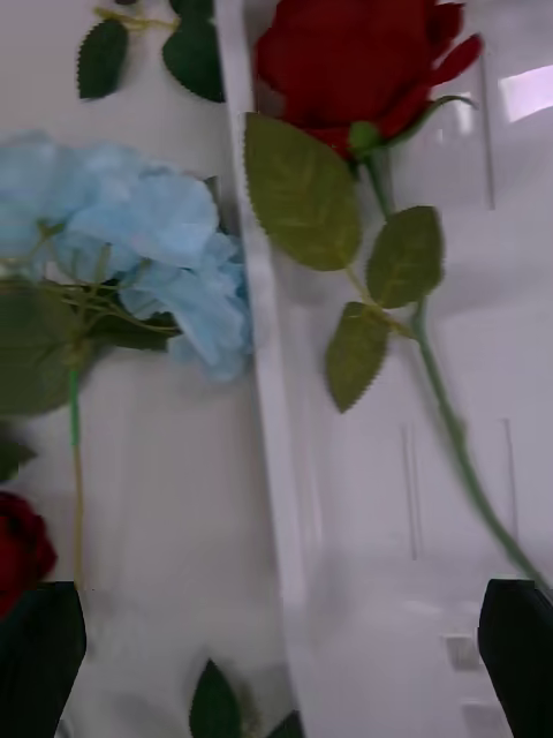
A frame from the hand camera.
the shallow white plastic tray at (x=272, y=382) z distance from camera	22 cm
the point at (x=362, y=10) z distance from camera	16 cm
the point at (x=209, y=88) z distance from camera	25 cm
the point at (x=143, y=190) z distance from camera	19 cm
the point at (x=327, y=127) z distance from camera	18 cm
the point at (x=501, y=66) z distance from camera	21 cm
